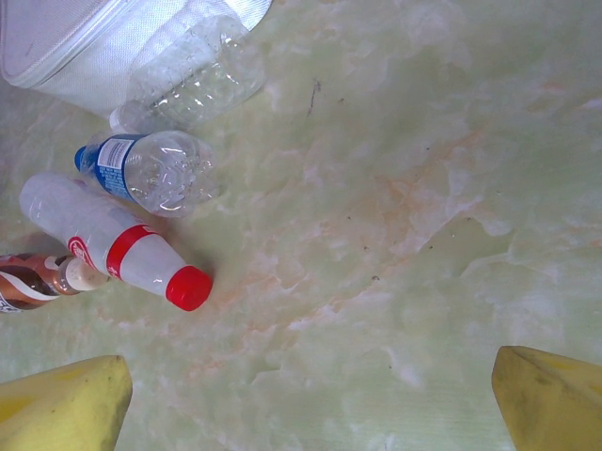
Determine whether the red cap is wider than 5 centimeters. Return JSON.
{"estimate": false}
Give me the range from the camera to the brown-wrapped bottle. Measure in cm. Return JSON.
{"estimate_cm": 32.9}
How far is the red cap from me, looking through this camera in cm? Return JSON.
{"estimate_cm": 26.0}
